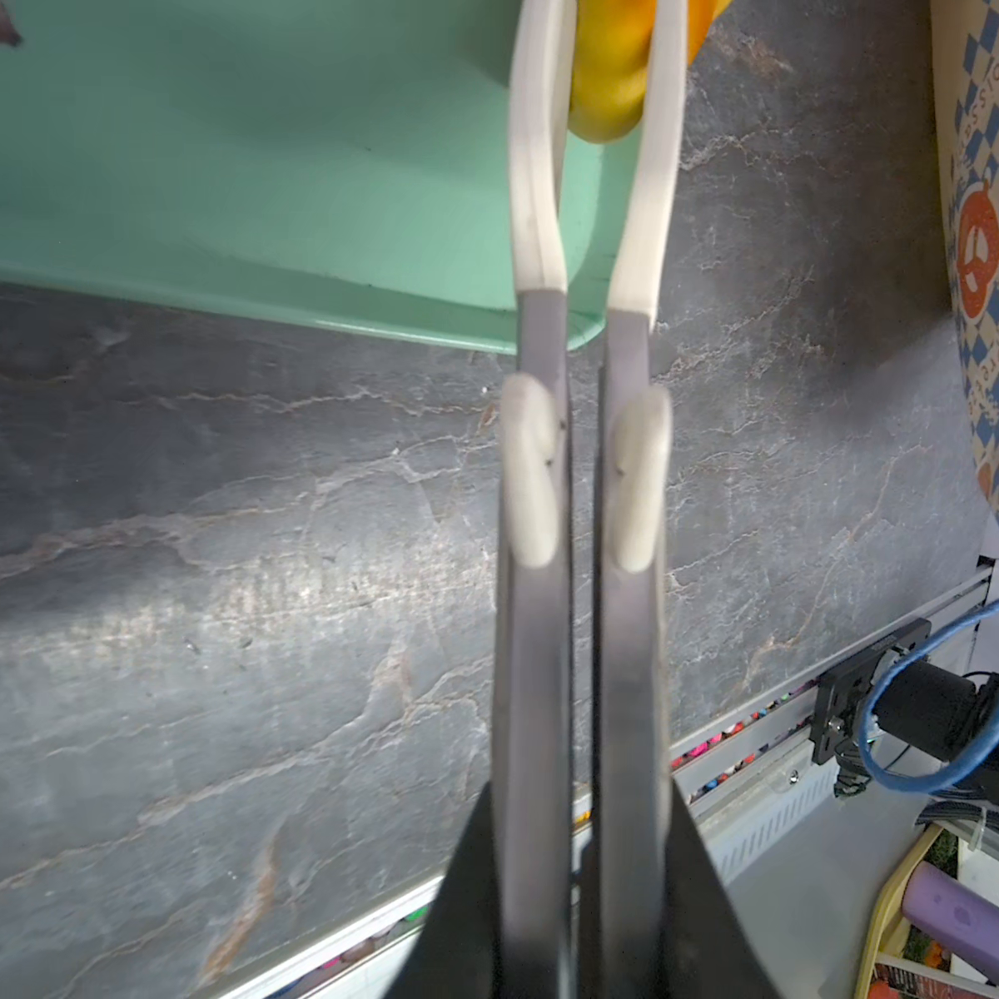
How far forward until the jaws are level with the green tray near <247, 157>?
8.1 cm
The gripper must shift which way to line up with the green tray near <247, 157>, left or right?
left
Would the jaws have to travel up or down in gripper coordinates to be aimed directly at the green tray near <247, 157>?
up
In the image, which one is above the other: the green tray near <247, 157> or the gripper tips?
the green tray near <247, 157>
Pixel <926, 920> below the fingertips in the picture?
yes
